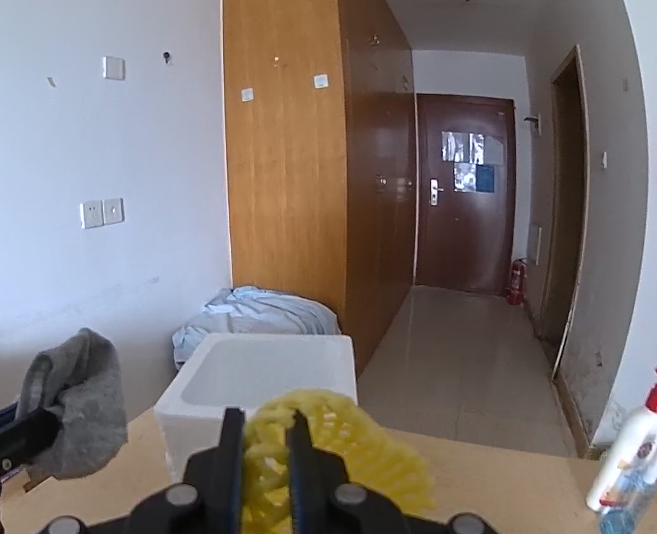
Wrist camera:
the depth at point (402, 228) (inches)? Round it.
Approx. 120 inches.

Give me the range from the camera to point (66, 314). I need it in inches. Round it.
Approx. 39 inches.

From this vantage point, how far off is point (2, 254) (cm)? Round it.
Approx. 77 centimetres.

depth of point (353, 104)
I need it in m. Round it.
Approx. 1.64 metres.

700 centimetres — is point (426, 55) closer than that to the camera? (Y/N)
Y.

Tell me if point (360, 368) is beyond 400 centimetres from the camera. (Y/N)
N.

